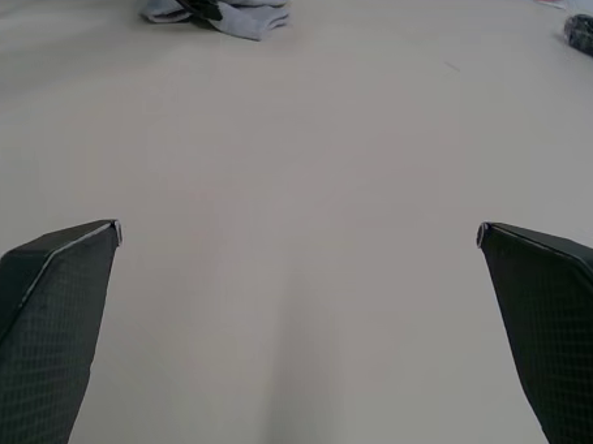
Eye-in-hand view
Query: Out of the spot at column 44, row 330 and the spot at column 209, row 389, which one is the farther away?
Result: The spot at column 209, row 389
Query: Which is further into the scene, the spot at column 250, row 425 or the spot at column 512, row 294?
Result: The spot at column 250, row 425
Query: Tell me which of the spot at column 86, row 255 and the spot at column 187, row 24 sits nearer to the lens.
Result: The spot at column 86, row 255
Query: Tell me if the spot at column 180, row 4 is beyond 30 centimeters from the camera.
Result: Yep
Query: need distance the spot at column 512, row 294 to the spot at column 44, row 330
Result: ~7.7 centimeters
